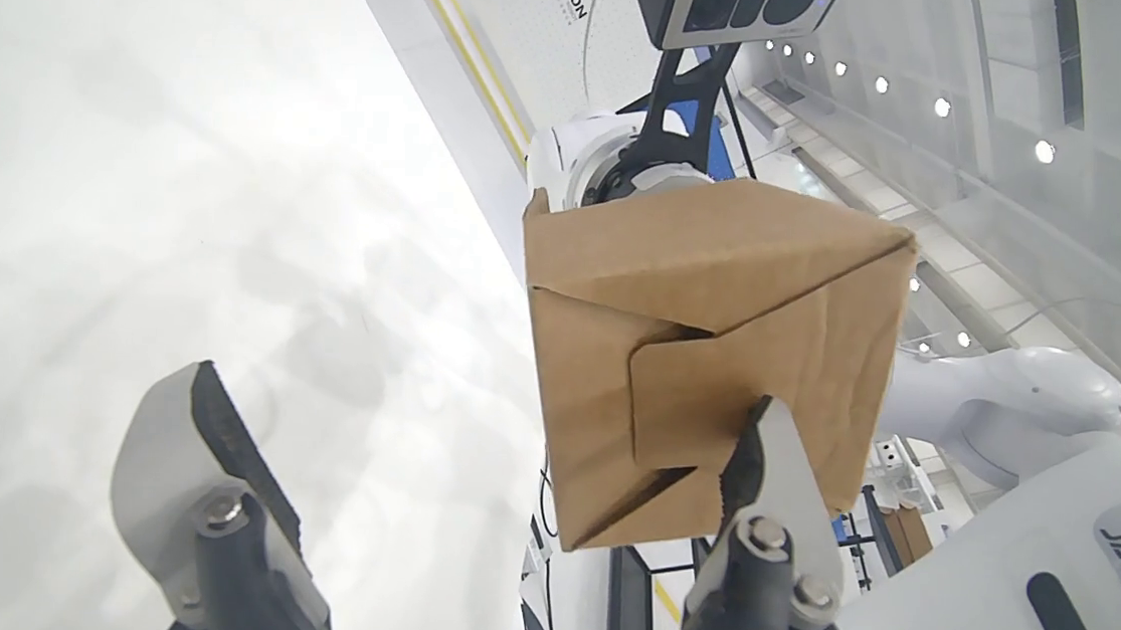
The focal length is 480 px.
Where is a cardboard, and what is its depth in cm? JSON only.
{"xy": [675, 307], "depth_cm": 10.1}
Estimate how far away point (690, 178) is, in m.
0.214
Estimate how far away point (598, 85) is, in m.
2.630
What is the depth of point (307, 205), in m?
0.375
